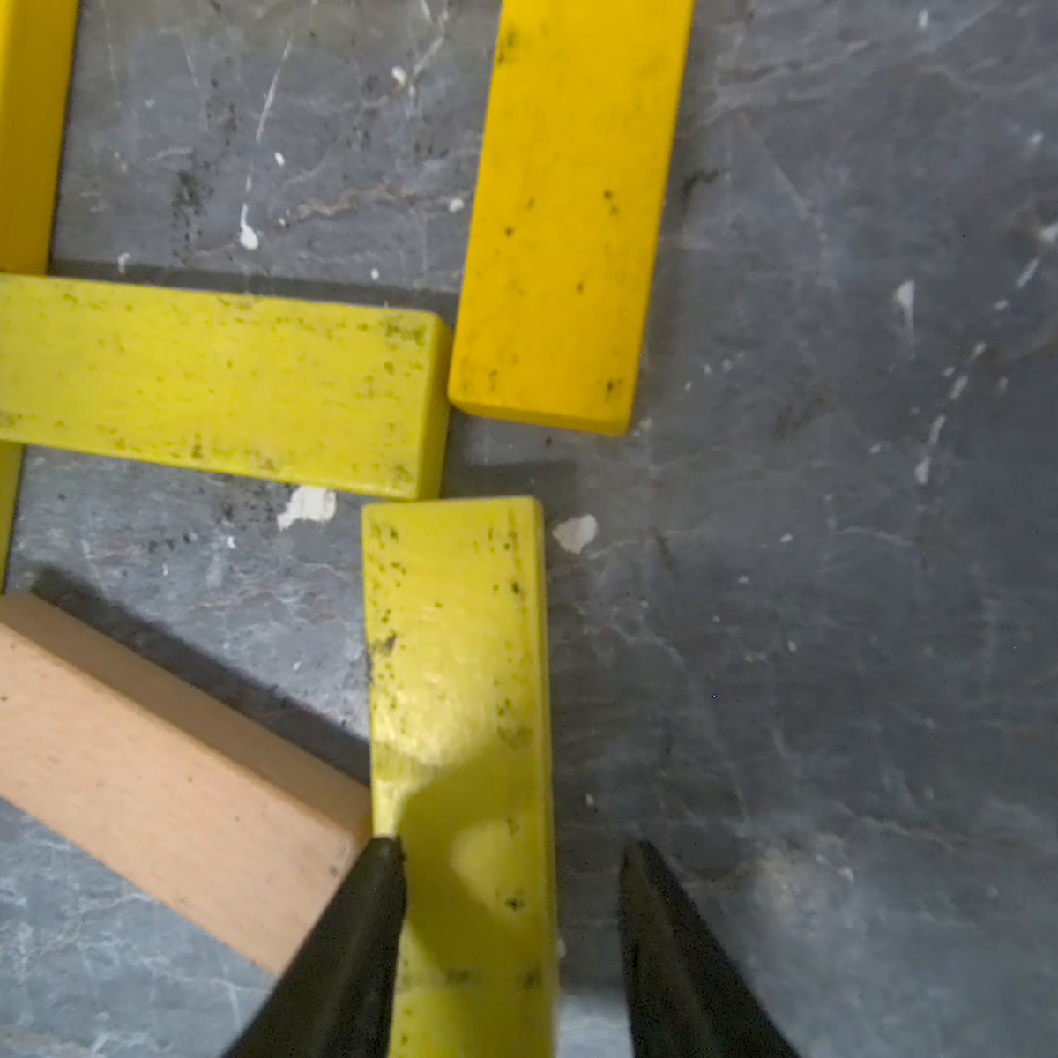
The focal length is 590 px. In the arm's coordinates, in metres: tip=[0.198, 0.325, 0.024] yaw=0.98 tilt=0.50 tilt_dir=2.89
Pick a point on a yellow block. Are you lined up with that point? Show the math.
Yellow block: at (457, 614)
Spot straight below the gripper: (521, 867)
Gap right in the picture ≈ -0.009 m
Gap up in the picture ≈ 0.039 m
Picture right, in the arm's axes = (cos(yaw), sin(yaw)) = (cos(0.98), sin(0.98)) = (0.557, 0.830)
Picture up, in the arm's axes = (-sin(yaw), cos(yaw)) = (-0.830, 0.557)
Move = gap right * picture right + gap up * picture up = -0.009 * (0.557, 0.830) + 0.039 * (-0.830, 0.557) = (-0.037, 0.014) m
Goal = tip + move = (0.198, 0.325) + (-0.037, 0.014) = (0.161, 0.339) m
Distance to move = sqrt((-0.037)^2 + 0.014^2) = 0.040 m
Lined up (within 0.02 m)? 0.040 >= 0.02, so no
